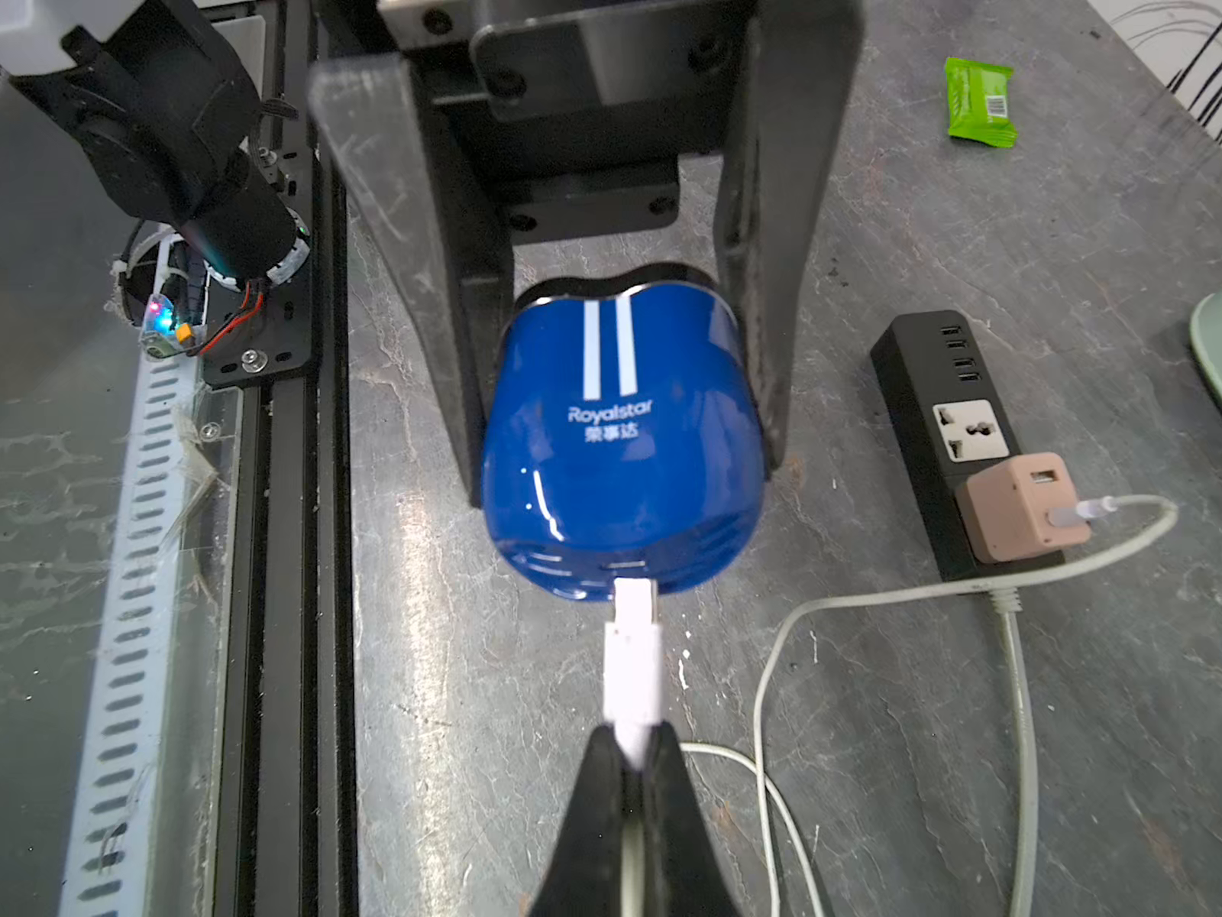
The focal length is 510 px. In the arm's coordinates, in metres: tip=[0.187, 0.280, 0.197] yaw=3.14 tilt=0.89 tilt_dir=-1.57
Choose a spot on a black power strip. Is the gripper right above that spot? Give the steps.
Black power strip: at (947, 415)
Going straight down, the gripper lands at: (633, 722)
Gap right in the picture ≈ 0.182 m
Gap up in the picture ≈ 0.152 m
Picture right, in the arm's axes = (cos(yaw), sin(yaw)) = (cos(3.14), sin(3.14)) = (-1.000, 0.002)
Picture up, in the arm's axes = (-sin(yaw), cos(yaw)) = (-0.002, -1.000)
Move = gap right · picture right + gap up · picture up = 0.182 · (-1.000, 0.002) + 0.152 · (-0.002, -1.000) = (-0.182, -0.152) m
New position = tip + move = (0.187, 0.280) + (-0.182, -0.152) = (0.005, 0.128) m
Distance to move = √((-0.182)² + (-0.152)²) = 0.237 m
Lined up (within 0.02 m)? 0.237 ≥ 0.02, so no
